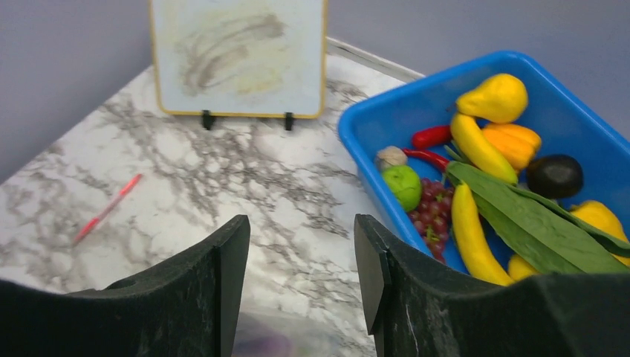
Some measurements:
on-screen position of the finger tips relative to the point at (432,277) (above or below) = above
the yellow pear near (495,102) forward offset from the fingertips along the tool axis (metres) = 0.288
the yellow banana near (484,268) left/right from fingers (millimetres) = right by 219
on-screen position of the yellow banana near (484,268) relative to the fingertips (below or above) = below
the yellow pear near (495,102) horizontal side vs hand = right
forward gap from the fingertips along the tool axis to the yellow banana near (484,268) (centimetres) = 8.9
